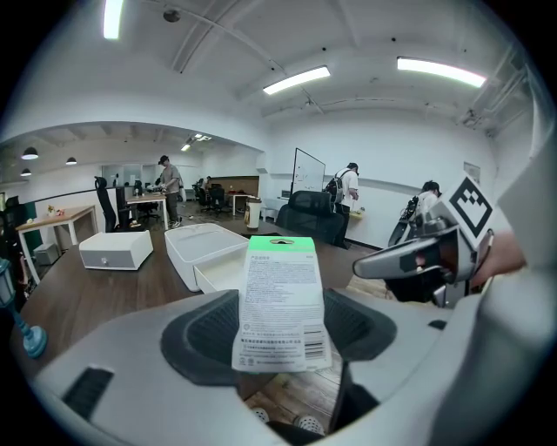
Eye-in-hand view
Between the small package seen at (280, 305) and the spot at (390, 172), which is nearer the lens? The small package seen at (280, 305).
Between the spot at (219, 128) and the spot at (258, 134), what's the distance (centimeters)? 122.1 centimeters.
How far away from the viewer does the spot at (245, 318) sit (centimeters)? 8.3 centimeters.
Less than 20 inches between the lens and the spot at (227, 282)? Yes.
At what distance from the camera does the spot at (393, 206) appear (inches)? 83.2 inches.
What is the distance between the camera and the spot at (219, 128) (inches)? 99.3 inches.
